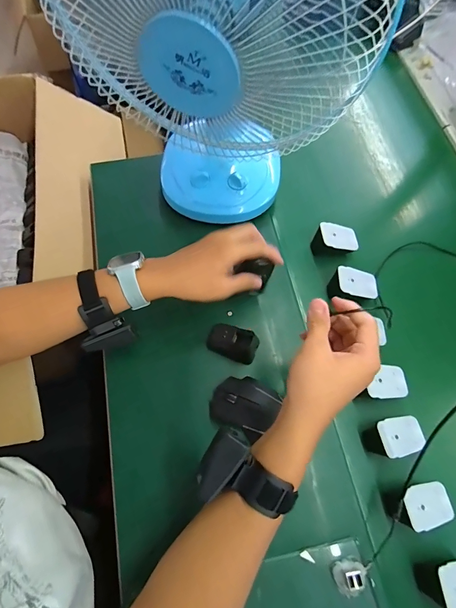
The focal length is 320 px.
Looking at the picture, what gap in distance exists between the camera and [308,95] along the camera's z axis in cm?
41.7

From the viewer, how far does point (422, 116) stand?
0.790 meters

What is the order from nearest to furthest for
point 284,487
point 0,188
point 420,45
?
1. point 284,487
2. point 0,188
3. point 420,45

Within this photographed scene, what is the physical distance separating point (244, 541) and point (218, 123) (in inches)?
19.61

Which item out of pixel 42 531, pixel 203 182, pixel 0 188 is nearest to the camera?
pixel 42 531

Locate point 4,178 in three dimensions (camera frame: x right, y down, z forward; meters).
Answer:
(-0.486, -0.265, 0.693)

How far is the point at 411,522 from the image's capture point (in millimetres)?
364

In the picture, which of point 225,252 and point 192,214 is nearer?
point 225,252

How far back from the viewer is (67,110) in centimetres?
62.0

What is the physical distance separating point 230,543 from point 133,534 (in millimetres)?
154

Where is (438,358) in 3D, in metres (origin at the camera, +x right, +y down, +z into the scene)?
(0.364, 0.101, 0.587)

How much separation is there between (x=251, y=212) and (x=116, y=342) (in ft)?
0.979

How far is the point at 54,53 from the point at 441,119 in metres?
1.553

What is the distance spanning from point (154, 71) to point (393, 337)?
58.6 centimetres

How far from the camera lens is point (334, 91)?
409mm

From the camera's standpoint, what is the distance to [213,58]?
0.983 ft

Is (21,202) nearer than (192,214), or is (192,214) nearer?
(192,214)

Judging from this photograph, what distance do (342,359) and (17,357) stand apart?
37.5 centimetres

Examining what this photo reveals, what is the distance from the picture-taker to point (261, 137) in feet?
1.563

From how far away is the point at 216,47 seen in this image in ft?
0.952

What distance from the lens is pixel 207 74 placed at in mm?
315

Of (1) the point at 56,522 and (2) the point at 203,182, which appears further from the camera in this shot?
(2) the point at 203,182

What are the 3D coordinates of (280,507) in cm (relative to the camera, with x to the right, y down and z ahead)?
(4.7, 18.8, 28.5)
